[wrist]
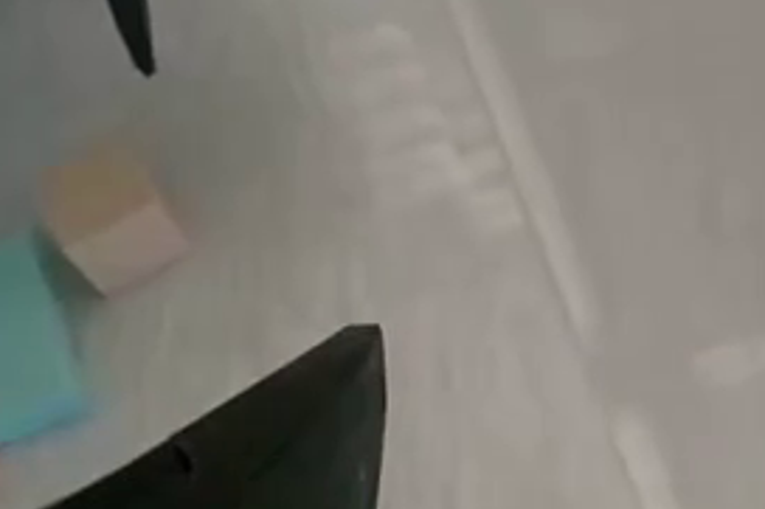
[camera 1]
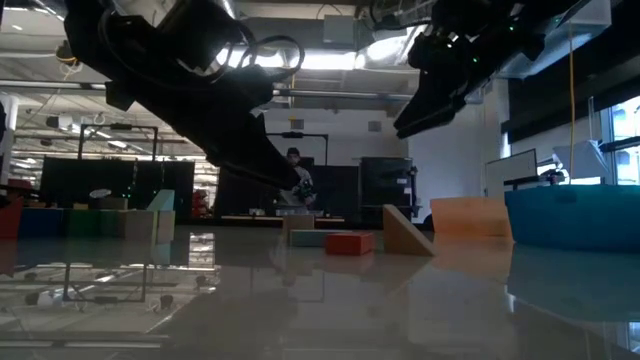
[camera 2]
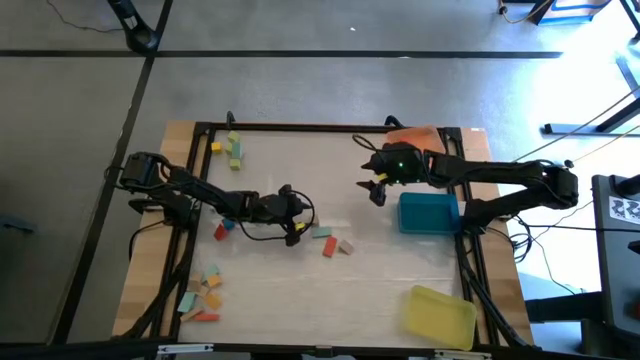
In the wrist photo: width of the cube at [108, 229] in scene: 3.3 cm
